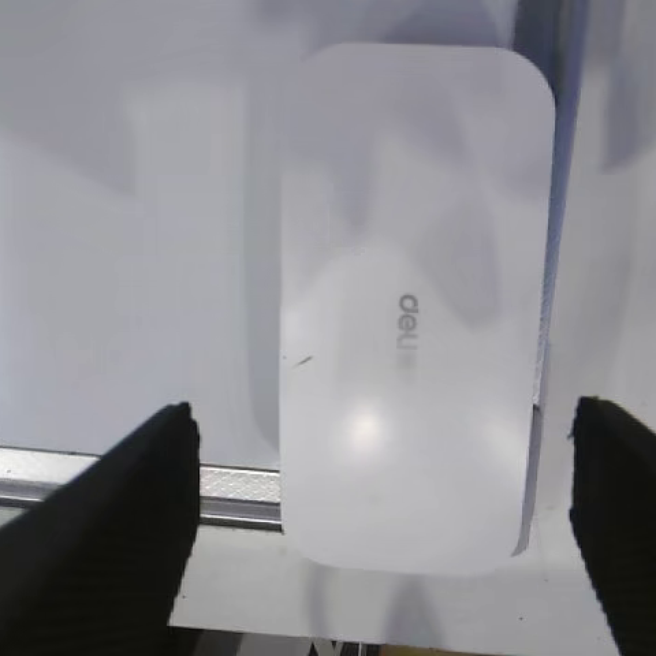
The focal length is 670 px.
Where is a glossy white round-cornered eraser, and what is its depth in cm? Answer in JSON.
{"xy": [417, 149], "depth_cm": 15.4}
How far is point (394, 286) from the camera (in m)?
0.16
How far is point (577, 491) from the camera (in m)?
0.12
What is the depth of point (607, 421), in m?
0.11
